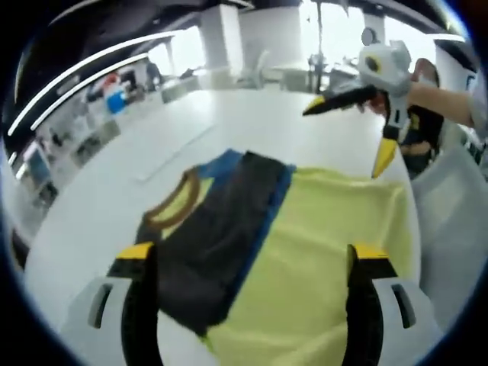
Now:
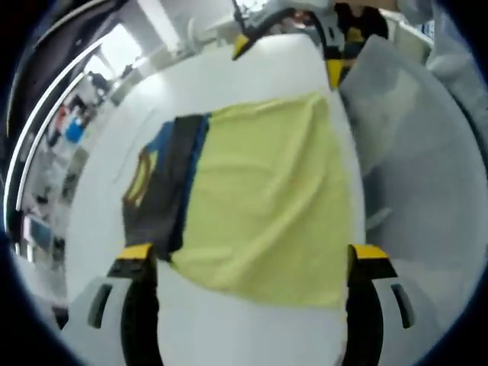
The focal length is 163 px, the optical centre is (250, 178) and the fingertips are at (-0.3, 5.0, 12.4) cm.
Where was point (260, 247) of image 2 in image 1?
[326, 343]
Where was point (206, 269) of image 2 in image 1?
[253, 356]
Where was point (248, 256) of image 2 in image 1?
[313, 350]
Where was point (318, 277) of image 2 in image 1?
out of view
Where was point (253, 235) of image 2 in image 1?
[321, 330]
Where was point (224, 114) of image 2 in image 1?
[312, 176]
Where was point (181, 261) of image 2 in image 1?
[219, 340]
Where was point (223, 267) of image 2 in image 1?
[281, 357]
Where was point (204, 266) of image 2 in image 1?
[252, 352]
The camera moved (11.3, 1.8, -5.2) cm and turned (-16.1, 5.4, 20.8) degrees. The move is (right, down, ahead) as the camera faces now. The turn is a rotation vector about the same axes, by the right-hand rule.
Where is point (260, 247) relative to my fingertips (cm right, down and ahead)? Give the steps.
In image 1: (326, 343)
Lens distortion: too large to triangulate
Depth by eye ≈ 18.8 cm
Right of the camera ≈ 1.3 cm
Down from the camera ≈ 8.5 cm
From the fingertips = (right, down, depth) − fingertips = (1.3, 8.5, 18.8) − (-0.3, 5.0, 12.4) = (1.6, 3.5, 6.4) cm
Between the fingers? no
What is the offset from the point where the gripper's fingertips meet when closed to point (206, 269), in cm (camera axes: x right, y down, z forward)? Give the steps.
In image 1: (253, 356)
Lens distortion: too large to triangulate
Depth by eye ≈ 19.0 cm
Right of the camera ≈ -6.0 cm
Down from the camera ≈ 12.3 cm
From the fingertips = (right, down, depth) − fingertips = (-6.0, 12.3, 19.0) − (-0.3, 5.0, 12.4) = (-5.7, 7.3, 6.6) cm
Between the fingers? no
